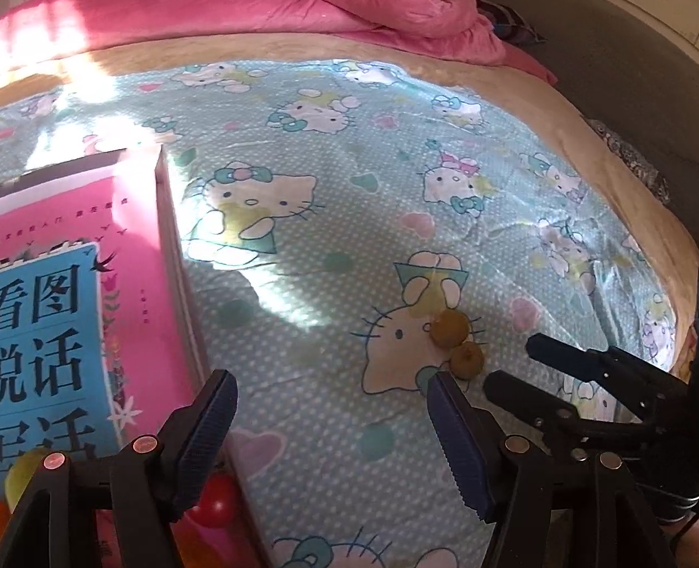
distance the spot at pixel x=517, y=172 and the spot at pixel x=148, y=100
Answer in mm. No need to be exact.
=> About 469 mm
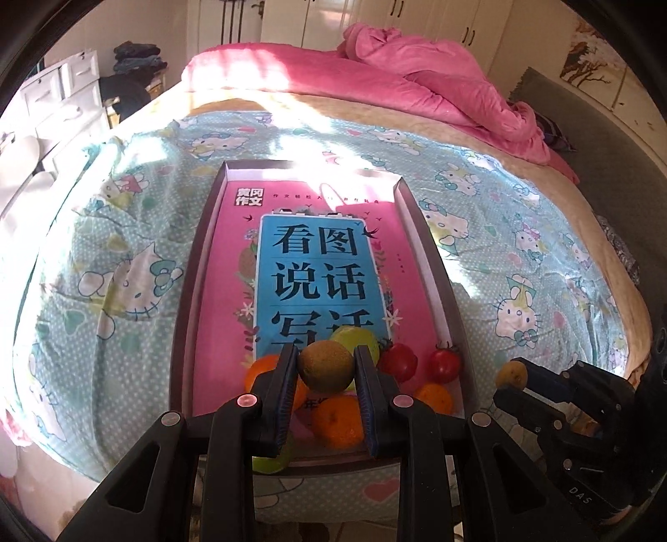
distance the spot at pixel x=340, y=254 and the spot at pixel x=467, y=192
Answer in mm. No need to be exact.
=> About 310 mm
